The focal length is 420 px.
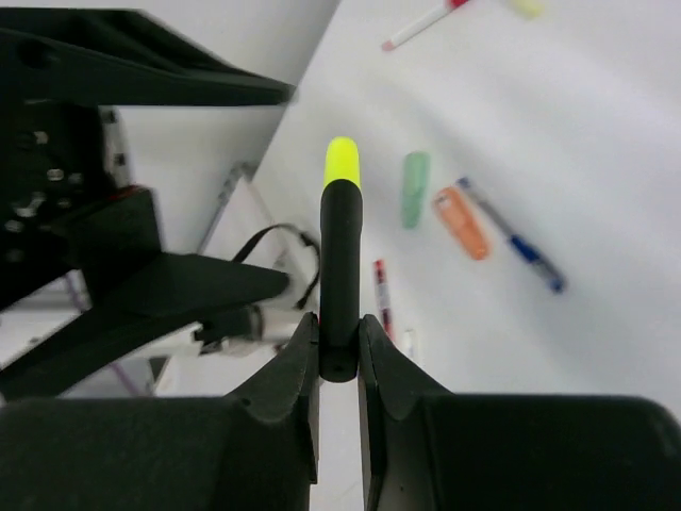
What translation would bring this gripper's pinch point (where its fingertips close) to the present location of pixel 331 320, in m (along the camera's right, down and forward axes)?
(-0.002, -0.003, -0.022)

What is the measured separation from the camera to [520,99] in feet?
1.28

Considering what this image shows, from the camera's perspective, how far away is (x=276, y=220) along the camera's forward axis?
0.68 metres

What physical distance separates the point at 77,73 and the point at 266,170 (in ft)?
1.93

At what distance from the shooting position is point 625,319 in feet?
1.05

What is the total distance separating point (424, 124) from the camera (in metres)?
0.47

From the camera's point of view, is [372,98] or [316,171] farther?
[316,171]

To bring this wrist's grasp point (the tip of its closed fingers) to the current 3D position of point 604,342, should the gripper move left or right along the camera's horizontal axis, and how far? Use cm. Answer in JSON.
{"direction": "right", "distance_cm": 20.8}

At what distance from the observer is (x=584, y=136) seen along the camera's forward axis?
13.74 inches

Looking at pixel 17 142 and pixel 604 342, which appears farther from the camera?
pixel 604 342

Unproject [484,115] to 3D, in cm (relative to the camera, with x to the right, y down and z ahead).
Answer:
(13.7, -14.5, 41.8)

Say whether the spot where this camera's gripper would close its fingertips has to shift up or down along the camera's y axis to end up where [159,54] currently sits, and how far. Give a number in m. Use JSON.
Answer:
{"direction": "up", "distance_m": 0.097}

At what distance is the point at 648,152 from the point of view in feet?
1.04

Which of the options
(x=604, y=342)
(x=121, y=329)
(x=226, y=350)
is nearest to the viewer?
(x=121, y=329)

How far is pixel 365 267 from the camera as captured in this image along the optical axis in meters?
0.53

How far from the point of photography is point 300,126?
643 millimetres

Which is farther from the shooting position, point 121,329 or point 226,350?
point 226,350

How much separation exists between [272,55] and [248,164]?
19.7 cm

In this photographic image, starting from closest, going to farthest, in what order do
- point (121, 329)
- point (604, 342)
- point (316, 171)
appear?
point (121, 329) < point (604, 342) < point (316, 171)

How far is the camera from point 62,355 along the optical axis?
163mm

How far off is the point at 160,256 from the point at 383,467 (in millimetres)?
199

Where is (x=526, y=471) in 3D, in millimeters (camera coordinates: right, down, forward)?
(13, 16, 31)

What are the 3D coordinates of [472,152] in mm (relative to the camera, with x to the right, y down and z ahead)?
(127, -110, 426)

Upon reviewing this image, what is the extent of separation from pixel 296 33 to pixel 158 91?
0.63 m

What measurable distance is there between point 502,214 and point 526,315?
9.7 centimetres

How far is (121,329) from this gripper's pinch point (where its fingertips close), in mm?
98

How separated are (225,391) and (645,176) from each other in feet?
2.31
